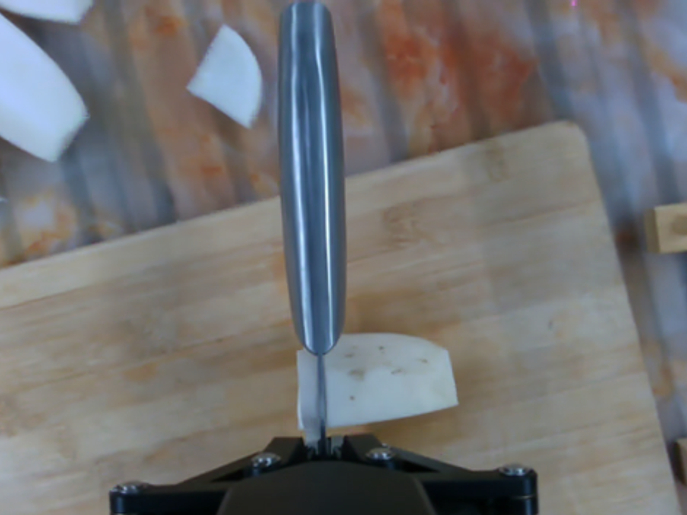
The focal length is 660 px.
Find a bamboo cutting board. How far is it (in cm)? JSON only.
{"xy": [108, 350], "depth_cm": 31.5}
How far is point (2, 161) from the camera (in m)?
0.331
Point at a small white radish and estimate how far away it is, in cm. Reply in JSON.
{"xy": [225, 82], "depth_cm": 32.1}
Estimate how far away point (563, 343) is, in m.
0.307
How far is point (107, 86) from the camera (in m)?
0.327
